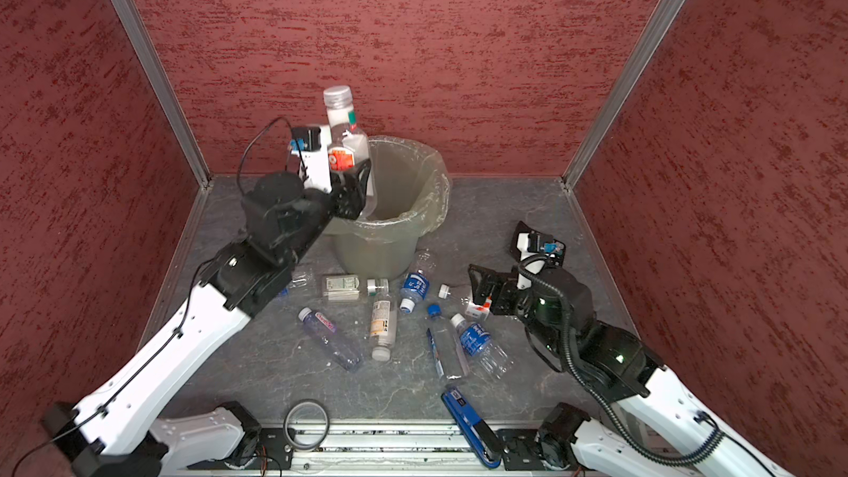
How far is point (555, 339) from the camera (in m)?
0.532
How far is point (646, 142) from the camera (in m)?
0.936
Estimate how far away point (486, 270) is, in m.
0.635
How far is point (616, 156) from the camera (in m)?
1.052
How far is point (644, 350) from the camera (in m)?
0.489
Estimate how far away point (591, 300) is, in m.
0.505
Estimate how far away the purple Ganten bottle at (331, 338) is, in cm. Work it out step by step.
Opposite edges: (301, 308), (361, 368)
Actual size ≈ 19.5 cm
Size in the image = √((361 - 301)² + (368 - 308)²) = 85 px
Focal length ≈ 380 px
Depth = focal length × actual size / size in the image = 380 × 19.5 / 85 = 87.2 cm
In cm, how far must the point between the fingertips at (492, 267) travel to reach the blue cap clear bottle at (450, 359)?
27.3
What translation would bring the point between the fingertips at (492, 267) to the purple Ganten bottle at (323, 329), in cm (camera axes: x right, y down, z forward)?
-33.7, 16.1, 15.0
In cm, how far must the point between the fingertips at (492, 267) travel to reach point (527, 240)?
11.9
